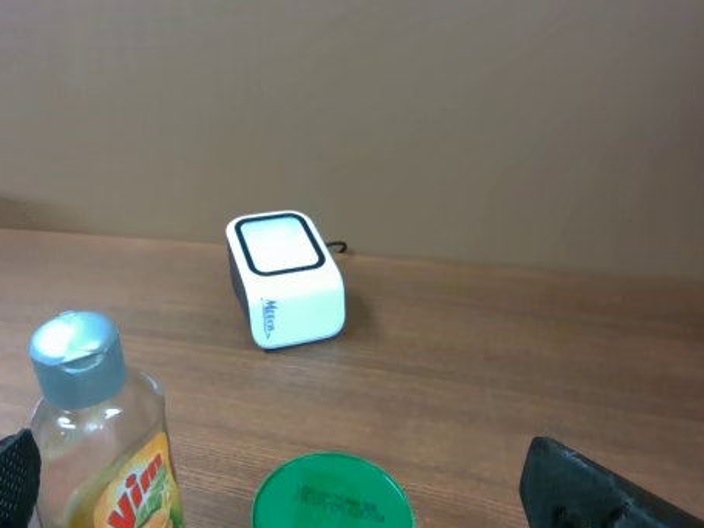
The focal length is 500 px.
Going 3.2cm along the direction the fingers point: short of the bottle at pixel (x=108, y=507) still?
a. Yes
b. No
a.
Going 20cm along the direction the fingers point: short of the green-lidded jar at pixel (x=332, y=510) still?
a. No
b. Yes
a.
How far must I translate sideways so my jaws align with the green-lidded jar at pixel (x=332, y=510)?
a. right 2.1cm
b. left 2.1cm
a.
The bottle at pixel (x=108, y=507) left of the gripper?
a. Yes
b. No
a.
